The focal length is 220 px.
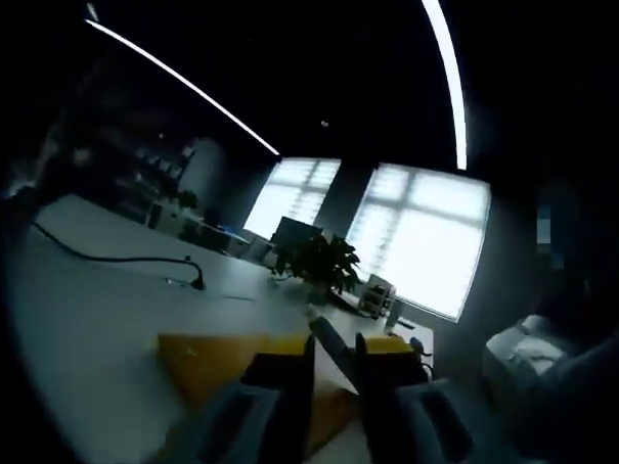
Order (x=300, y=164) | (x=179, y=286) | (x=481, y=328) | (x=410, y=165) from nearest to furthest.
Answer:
(x=179, y=286) → (x=481, y=328) → (x=410, y=165) → (x=300, y=164)

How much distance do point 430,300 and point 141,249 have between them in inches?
105.29

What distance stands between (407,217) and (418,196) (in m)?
0.362

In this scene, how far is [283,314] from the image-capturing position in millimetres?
630

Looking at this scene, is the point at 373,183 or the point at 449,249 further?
the point at 373,183

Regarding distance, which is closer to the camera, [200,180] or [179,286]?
[179,286]

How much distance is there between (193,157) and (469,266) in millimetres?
5647

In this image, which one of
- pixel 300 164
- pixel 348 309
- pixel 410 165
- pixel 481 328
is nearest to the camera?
pixel 348 309

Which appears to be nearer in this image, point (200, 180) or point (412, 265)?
point (412, 265)

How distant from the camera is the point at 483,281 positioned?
6.005 ft

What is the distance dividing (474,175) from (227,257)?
3.181m

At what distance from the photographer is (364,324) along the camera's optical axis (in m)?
0.968

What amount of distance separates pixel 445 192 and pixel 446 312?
1.622 m

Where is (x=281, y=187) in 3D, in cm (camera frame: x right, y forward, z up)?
(-59.5, 452.2, 95.2)

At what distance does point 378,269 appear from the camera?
8.973 feet

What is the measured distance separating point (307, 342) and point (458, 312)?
2.628 metres

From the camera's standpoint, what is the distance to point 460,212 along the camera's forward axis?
2.321 metres

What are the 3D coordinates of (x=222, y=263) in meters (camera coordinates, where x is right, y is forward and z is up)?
(-0.410, 0.946, -0.141)

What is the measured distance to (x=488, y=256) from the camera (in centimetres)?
188.8

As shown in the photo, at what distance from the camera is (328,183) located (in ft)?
12.310

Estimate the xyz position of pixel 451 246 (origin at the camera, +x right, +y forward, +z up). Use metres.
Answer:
(1.764, 2.255, -0.166)

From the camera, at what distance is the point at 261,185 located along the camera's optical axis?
514.2 cm

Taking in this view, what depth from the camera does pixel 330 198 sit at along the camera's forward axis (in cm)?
359.2
